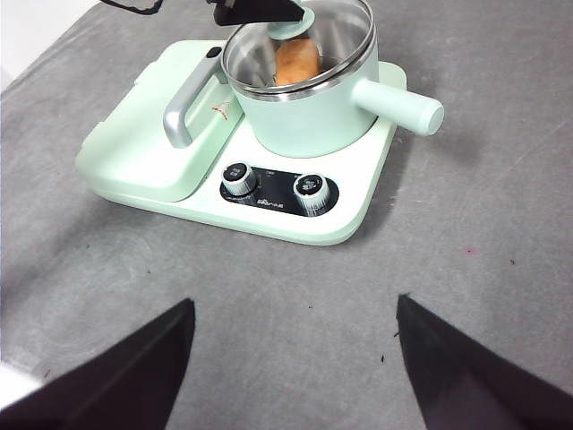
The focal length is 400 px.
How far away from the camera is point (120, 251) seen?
0.501 m

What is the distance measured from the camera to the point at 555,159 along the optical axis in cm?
42.1

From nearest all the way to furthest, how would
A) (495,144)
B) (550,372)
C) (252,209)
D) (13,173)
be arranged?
(550,372) → (252,209) → (495,144) → (13,173)

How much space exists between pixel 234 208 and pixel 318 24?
215mm

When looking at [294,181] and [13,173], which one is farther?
[13,173]

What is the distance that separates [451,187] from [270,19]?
0.250m

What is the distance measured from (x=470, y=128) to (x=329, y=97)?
0.200 meters

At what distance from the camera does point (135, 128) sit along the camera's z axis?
48.4cm

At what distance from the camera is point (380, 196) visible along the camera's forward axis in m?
0.449

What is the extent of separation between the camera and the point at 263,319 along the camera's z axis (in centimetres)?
39.9

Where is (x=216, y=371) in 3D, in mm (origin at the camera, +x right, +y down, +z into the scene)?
(-73, 148, 381)

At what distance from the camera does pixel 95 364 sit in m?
0.085

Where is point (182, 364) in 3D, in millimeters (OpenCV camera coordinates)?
(-30, 41, 111)

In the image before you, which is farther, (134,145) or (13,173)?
(13,173)

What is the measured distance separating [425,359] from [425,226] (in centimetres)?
33.3

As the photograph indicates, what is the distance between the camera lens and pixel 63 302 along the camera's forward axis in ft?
1.562

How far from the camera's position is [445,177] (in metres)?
0.442
